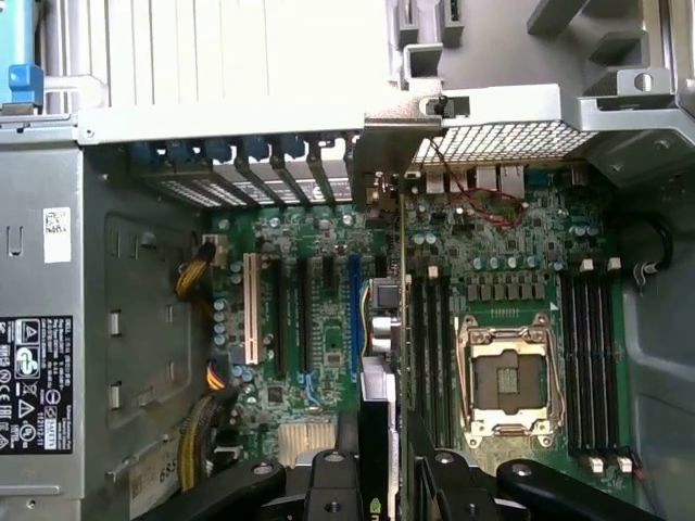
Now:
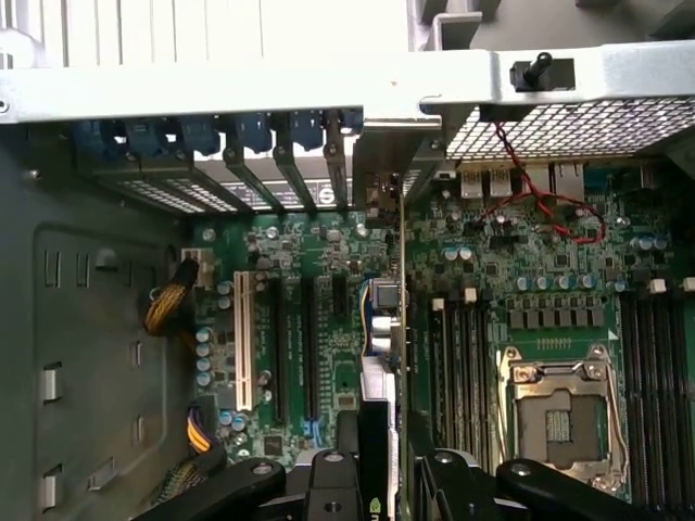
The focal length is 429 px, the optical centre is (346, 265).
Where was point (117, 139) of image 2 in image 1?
[159, 151]
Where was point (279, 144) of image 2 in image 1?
[274, 154]
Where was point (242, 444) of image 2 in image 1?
[250, 393]
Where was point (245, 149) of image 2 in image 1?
[250, 157]
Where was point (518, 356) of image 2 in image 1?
[475, 323]
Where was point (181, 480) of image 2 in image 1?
[202, 407]
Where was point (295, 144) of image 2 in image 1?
[286, 154]
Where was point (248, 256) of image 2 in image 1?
[255, 241]
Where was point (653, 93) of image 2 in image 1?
[522, 120]
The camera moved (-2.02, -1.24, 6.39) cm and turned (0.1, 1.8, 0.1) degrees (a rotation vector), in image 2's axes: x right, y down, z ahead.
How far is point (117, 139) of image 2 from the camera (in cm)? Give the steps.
In image 1: (159, 151)
Lens distortion: small
Without the rotation = (159, 151) rotated by (-0.1, -1.8, -0.1) degrees = (143, 151)
Disparity in x = 143 - 117 = 26 px
Pixels from centre = 143 - 346 = -203 px
Depth = (focal length × move right - pixels from centre × move ahead) / disparity = (429 × (-2.02) - (-203) × 6.39) / 26 = (-866.58 - (-1297.17)) / 26 = 430.59 / 26 = 16.6 cm
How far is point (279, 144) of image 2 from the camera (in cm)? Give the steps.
In image 1: (274, 154)
Lens distortion: small
Without the rotation = (274, 154) rotated by (-0.1, -1.8, -0.1) degrees = (260, 154)
Disparity in x = 260 - 279 = -19 px
Pixels from centre = 260 - 346 = -86 px
Depth = (focal length × move right - pixels from centre × move ahead) / disparity = (429 × (-2.02) - (-86) × 6.39) / (-19) = (-866.58 - (-549.54)) / (-19) = -317.04 / (-19) = 16.7 cm
